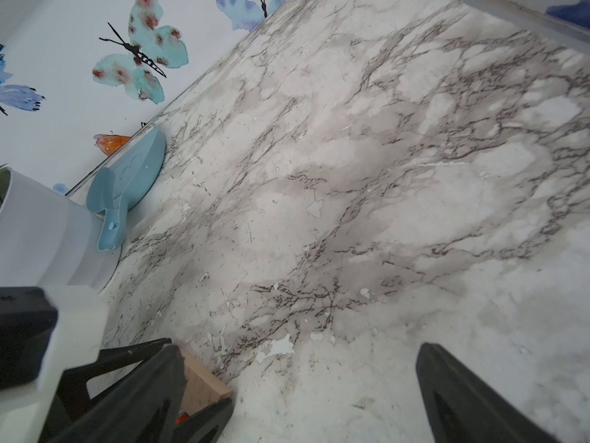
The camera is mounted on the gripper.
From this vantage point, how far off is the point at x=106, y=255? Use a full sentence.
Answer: The distance between the lens and the point at x=106, y=255 is 0.295m.
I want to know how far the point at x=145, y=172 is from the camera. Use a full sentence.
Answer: The point at x=145, y=172 is at a depth of 0.328m.
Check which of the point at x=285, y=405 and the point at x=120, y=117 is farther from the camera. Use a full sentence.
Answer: Between the point at x=285, y=405 and the point at x=120, y=117, the one lying at greater depth is the point at x=120, y=117.
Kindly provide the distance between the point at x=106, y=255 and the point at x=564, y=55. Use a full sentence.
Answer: A string stretched from the point at x=106, y=255 to the point at x=564, y=55 would measure 0.461m.
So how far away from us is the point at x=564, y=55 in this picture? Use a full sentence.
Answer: Seen from the camera, the point at x=564, y=55 lies at a depth of 0.178m.
